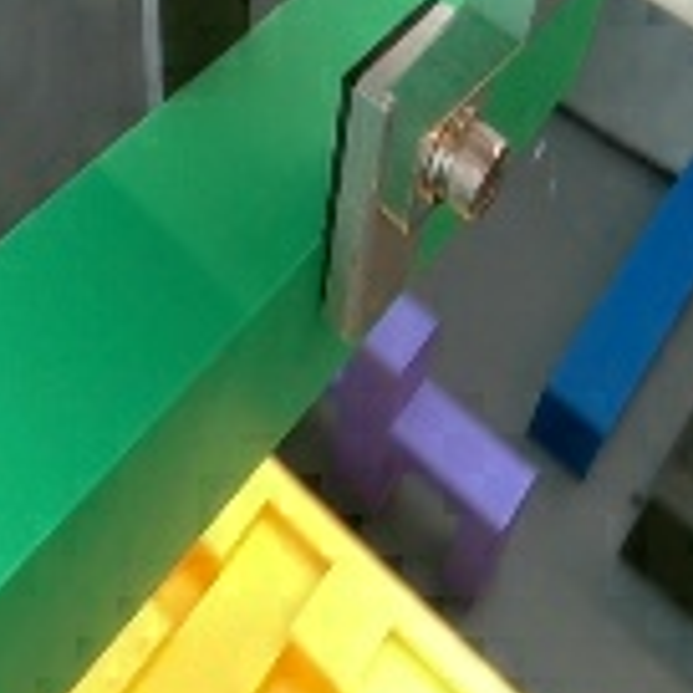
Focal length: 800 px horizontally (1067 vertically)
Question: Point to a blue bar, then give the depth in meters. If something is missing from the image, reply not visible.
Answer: (644, 303), 0.493 m

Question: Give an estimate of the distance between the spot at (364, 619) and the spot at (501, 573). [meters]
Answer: 0.109

